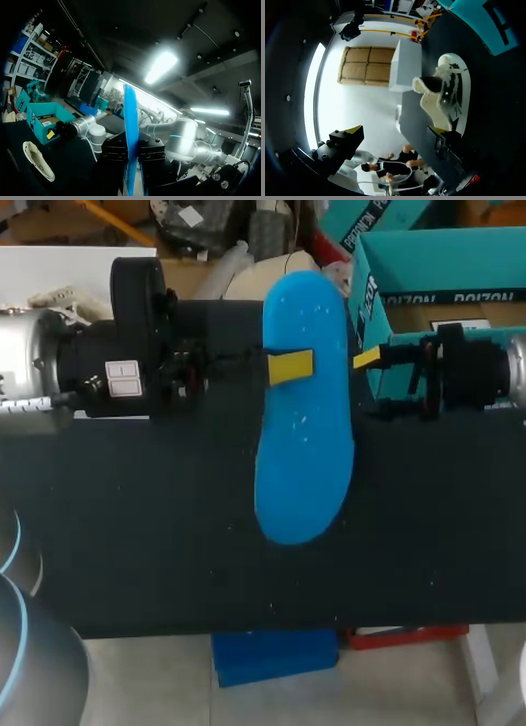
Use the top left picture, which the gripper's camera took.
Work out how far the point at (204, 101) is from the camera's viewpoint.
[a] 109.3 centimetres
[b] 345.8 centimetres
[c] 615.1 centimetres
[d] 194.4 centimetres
b
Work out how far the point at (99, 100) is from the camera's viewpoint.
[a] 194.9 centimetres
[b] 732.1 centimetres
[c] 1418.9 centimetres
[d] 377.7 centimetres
a
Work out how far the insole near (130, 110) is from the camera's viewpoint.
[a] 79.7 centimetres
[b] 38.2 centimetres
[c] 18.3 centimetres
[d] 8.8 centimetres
d
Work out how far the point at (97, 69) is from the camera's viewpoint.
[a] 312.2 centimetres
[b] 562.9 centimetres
b
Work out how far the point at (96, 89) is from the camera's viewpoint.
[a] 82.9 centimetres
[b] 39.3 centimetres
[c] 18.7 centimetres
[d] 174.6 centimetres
d
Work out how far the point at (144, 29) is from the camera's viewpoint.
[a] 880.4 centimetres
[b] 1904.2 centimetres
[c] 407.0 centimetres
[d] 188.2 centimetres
d
